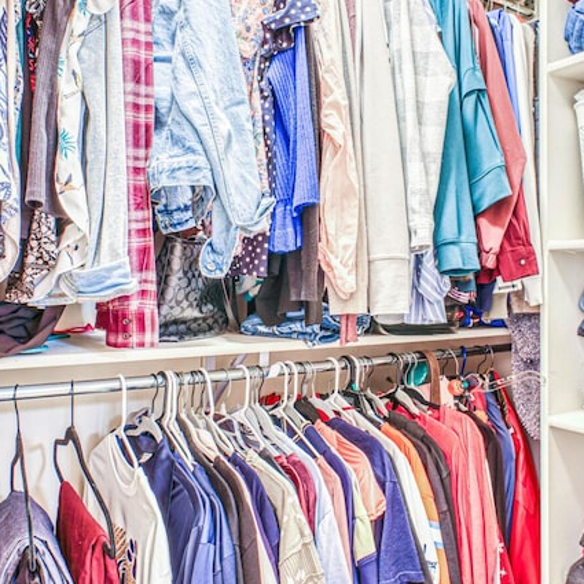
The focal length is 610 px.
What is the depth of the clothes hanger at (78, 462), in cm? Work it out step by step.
Opposite edges: (69, 384), (115, 554)
Physical size ≈ 36.8 cm
Size in the image = √((115 - 69)² + (554 - 384)²) = 176 px
Distance from the camera = focal length × physical size / size in the image = 610 × 36.8 / 176 = 127.5 cm
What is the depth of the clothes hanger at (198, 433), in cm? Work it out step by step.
Opposite edges: (202, 368), (211, 463)
Physical size ≈ 20.3 cm
Size in the image = √((211 - 202)² + (463 - 368)²) = 95 px
Distance from the camera = focal length × physical size / size in the image = 610 × 20.3 / 95 = 130.3 cm
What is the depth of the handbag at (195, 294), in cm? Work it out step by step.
Opposite edges: (191, 238), (191, 339)
Physical size ≈ 22.1 cm
Size in the image = 339 - 238 = 101 px
Distance from the camera = focal length × physical size / size in the image = 610 × 22.1 / 101 = 133.5 cm
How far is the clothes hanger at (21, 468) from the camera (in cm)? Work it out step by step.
Opposite edges: (13, 390), (35, 570)
Physical size ≈ 32.9 cm
Size in the image = √((35 - 13)² + (570 - 390)²) = 181 px
Distance from the camera = focal length × physical size / size in the image = 610 × 32.9 / 181 = 110.9 cm
